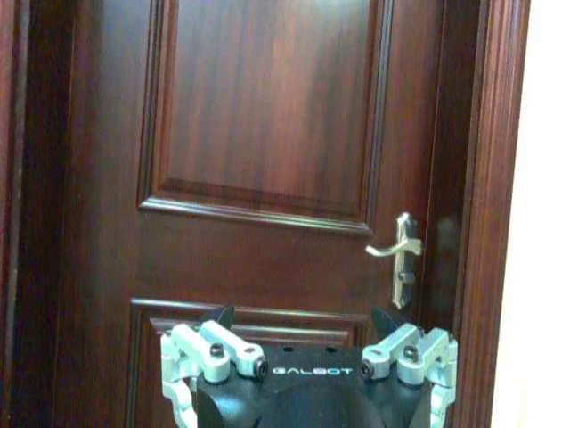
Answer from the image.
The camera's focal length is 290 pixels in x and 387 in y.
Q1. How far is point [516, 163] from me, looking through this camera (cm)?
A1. 51.6 cm

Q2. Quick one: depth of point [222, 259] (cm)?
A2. 52.4 cm

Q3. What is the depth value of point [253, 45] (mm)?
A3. 535 mm

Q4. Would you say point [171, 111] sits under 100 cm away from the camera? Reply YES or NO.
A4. YES

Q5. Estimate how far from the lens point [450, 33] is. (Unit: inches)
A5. 22.2 in

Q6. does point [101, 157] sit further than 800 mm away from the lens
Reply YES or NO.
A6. NO

